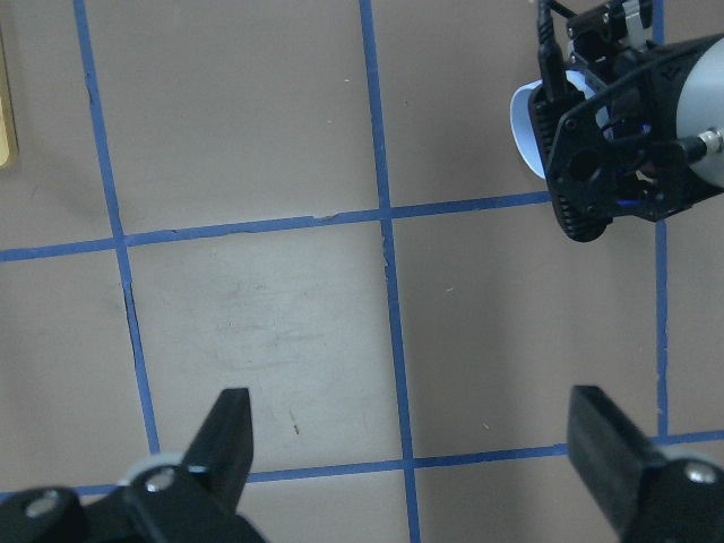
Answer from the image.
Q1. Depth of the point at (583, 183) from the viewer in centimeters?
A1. 27.8

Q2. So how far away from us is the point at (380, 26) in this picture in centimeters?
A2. 44.4

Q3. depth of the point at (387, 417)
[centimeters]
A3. 47.6

